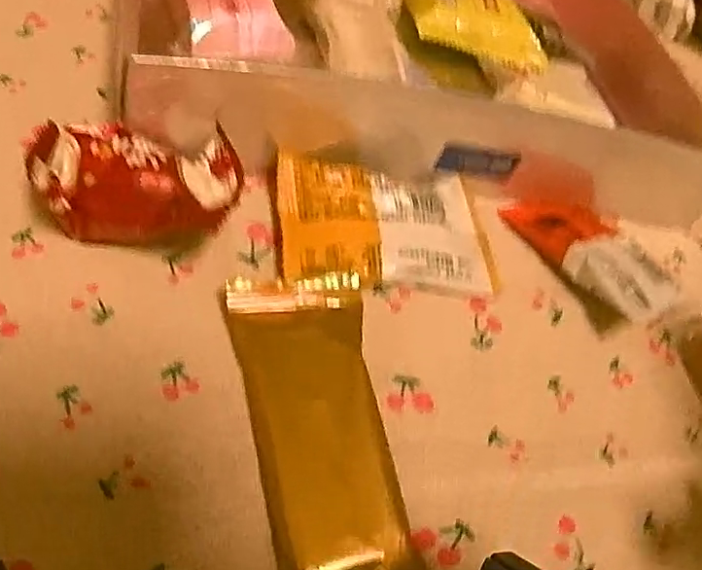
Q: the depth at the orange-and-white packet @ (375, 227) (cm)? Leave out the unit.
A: 23.4
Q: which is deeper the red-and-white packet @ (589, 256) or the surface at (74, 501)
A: red-and-white packet @ (589, 256)
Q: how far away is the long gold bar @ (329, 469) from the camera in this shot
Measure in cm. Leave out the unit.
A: 18.1
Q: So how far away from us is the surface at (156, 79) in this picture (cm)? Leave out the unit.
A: 20.9
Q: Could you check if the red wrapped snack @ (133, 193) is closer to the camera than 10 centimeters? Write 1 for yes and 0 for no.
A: 0
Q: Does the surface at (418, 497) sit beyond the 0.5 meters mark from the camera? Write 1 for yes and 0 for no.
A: 0
